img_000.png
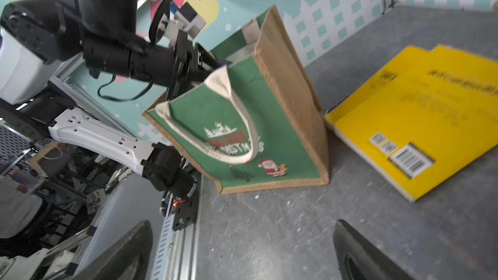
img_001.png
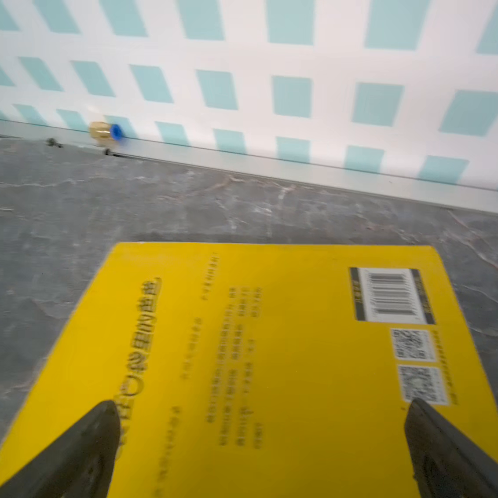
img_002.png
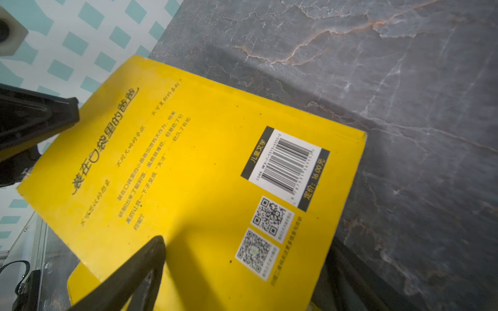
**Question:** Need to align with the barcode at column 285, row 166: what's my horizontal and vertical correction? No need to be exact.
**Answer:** 2 centimetres to the right, then 4 centimetres up

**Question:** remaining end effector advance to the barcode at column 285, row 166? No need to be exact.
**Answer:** Around 2 centimetres

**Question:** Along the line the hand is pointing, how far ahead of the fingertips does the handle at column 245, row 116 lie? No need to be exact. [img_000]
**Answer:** Around 16 centimetres

